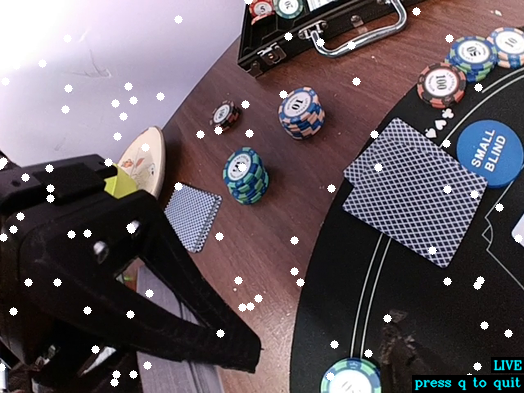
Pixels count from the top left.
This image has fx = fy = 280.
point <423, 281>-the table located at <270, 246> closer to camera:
point <423, 281>
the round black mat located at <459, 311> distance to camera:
123 millimeters
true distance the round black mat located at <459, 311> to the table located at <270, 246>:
150 millimeters
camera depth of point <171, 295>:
94 millimeters
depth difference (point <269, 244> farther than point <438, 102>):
59 millimeters
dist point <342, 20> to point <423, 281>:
262 millimeters
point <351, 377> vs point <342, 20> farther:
point <342, 20>
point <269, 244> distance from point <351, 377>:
123 millimeters
